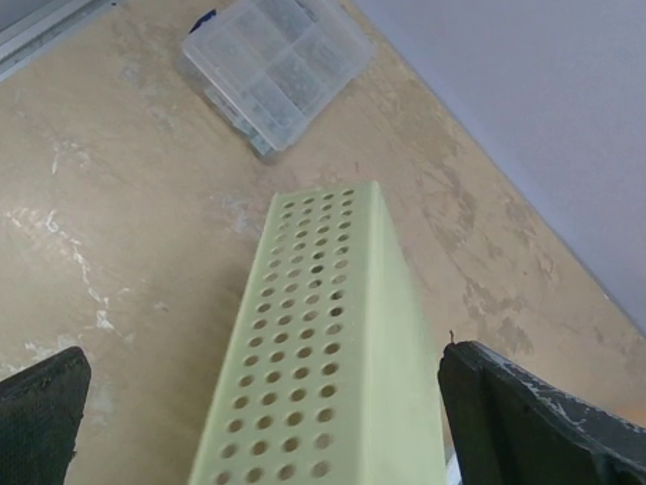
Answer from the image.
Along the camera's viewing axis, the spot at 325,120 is 67 centimeters out.
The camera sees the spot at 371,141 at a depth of 70 centimeters.
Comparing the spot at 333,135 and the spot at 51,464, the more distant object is the spot at 333,135.
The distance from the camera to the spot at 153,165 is 53 centimeters.
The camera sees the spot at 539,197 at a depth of 84 centimeters.
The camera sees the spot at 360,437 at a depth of 27 centimeters.
